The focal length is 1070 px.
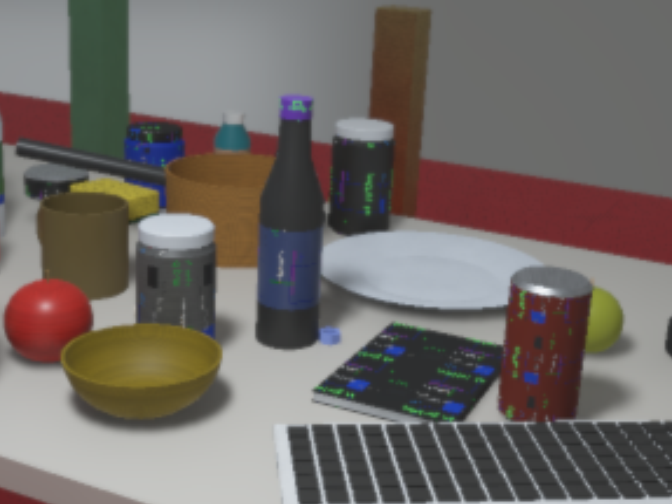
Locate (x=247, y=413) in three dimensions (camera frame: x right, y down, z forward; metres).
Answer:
(-0.072, 0.131, 0.874)

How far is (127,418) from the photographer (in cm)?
85.7

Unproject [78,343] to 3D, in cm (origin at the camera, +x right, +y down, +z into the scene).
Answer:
(-21.2, 7.5, 89.0)

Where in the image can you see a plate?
(424, 268)

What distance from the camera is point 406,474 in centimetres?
75.9

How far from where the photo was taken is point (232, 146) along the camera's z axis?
146.8 cm

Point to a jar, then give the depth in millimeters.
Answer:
(361,176), 1322 millimeters

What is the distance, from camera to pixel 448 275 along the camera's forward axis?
1219mm

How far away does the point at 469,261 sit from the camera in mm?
1270

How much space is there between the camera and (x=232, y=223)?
1.197 metres

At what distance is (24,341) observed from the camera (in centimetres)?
91.8

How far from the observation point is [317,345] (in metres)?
1.016

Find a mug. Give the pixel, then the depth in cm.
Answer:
[85,242], 107.7 cm
